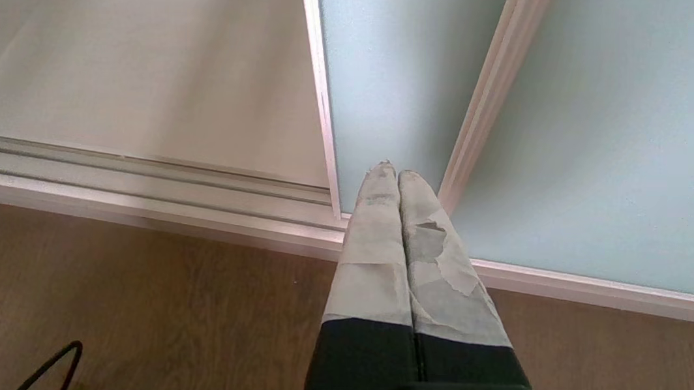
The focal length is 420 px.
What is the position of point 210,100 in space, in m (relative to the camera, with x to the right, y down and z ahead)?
(-0.230, -0.160, 0.716)

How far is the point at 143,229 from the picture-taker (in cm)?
69.9

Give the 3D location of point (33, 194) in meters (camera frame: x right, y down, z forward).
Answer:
(-0.523, 0.000, 0.707)

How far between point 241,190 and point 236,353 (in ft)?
0.79

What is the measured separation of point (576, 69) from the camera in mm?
304

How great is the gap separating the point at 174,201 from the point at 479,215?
1.529 feet

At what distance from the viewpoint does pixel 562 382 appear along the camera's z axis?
23.00 inches

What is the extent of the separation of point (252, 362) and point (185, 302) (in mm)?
140

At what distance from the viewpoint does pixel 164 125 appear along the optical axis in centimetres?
69.7

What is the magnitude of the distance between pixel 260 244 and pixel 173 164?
0.610ft

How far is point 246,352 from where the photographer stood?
0.61m

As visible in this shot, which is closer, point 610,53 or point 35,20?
point 610,53

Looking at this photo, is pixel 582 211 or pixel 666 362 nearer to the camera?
pixel 582 211

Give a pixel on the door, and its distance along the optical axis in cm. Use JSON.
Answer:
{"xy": [393, 64], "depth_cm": 34.4}

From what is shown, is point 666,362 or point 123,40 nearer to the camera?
point 666,362

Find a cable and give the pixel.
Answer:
[24,386]

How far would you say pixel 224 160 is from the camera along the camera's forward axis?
2.185 ft

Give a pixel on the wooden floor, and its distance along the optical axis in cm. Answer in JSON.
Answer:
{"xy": [133, 306], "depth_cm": 64.4}

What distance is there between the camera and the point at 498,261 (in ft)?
2.02

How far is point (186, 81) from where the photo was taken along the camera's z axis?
0.73 meters
